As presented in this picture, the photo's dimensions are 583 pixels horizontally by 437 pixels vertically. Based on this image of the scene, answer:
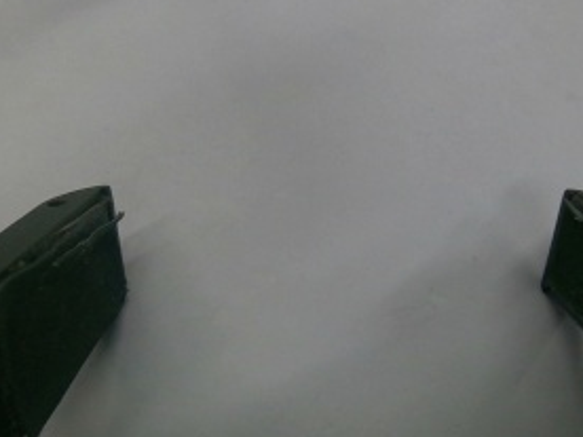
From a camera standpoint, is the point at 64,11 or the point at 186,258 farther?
the point at 64,11

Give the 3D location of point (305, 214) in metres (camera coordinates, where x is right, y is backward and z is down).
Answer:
(0.003, -0.107, -0.001)

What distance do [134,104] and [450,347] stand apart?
9.6 centimetres

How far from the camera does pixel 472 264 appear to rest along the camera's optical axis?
0.334 ft

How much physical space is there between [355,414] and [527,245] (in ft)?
0.178

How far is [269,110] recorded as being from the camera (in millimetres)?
118

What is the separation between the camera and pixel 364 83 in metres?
0.122

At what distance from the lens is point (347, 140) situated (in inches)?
4.52

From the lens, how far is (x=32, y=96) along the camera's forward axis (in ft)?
0.393

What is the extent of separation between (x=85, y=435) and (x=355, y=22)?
12.2 centimetres

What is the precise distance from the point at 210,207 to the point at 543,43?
0.105m

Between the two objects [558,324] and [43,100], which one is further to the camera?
[43,100]

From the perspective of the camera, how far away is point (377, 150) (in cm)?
11.4

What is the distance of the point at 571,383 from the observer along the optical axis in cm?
9.1

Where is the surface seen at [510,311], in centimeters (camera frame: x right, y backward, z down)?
(4.7, -9.8, 2.0)

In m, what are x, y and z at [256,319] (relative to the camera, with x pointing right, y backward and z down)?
(-0.007, -0.097, 0.021)

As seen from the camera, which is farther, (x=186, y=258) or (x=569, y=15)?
(x=569, y=15)

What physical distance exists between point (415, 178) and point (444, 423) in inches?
2.15

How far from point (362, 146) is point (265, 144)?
0.95 inches

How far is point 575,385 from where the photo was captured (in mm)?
91

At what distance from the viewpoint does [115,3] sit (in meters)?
0.133
